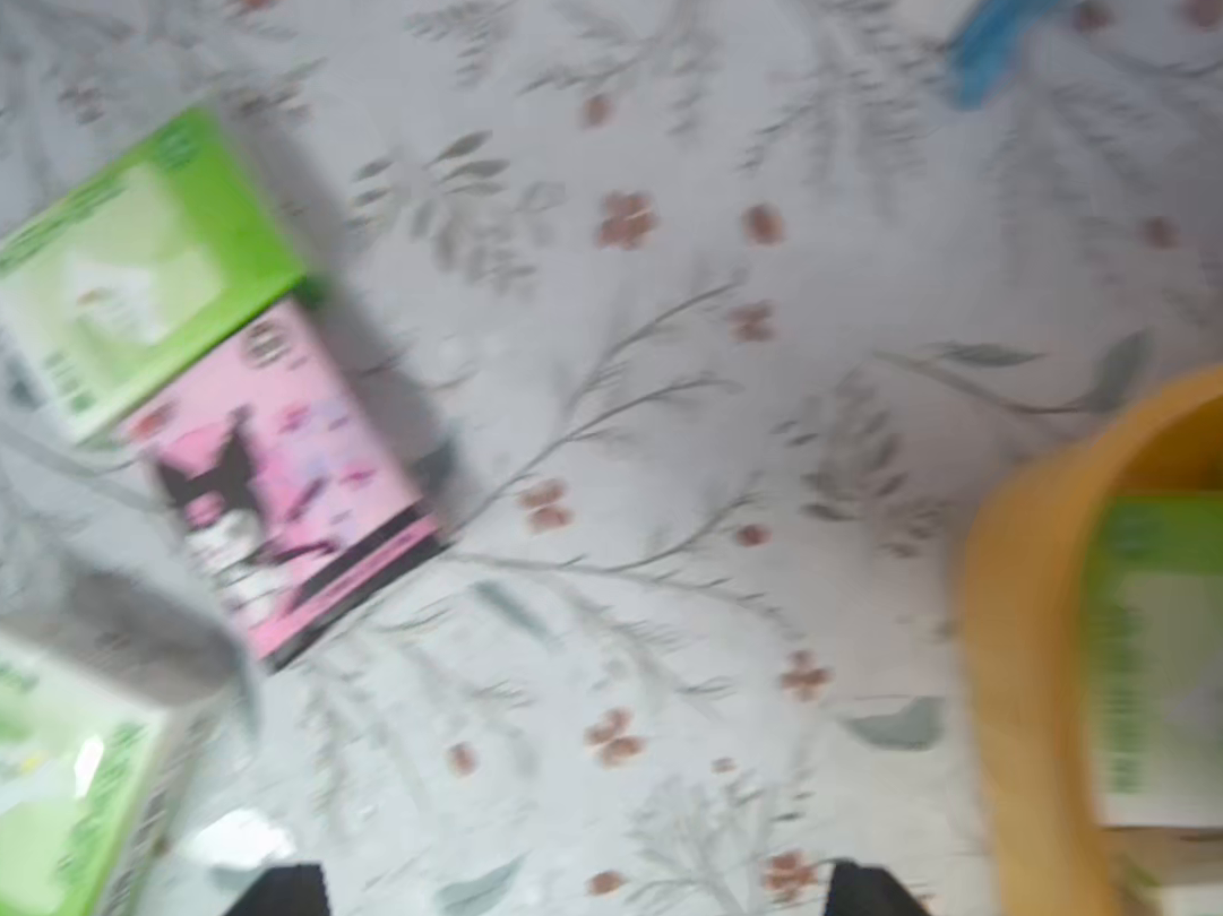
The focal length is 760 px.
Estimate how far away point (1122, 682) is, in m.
0.177
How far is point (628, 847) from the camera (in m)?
0.209
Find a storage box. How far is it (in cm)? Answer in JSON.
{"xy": [80, 710], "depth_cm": 18.7}
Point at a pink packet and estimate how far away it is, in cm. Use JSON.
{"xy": [300, 508], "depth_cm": 18.9}
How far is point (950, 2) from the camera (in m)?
0.204
